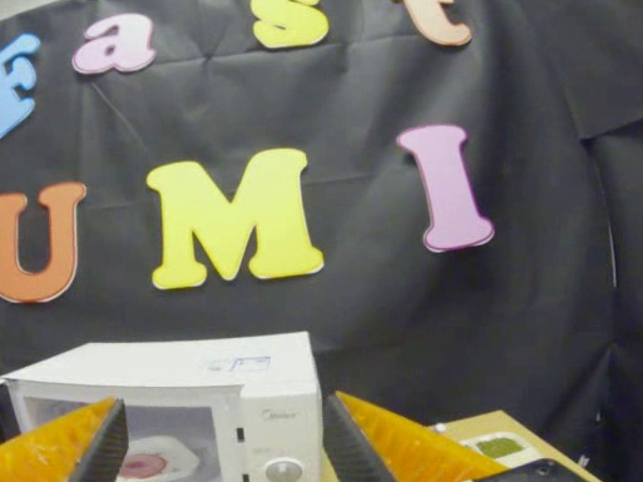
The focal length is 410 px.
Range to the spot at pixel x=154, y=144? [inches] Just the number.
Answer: 32.4
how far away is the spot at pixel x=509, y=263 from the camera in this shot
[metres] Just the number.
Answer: 0.851
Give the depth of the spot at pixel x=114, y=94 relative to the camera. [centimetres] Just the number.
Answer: 81.4
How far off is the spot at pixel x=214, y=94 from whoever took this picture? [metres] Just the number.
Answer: 0.855
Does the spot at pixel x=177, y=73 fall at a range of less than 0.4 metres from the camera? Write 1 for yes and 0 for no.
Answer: 0
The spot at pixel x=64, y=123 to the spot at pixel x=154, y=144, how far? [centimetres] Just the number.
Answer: 24.9
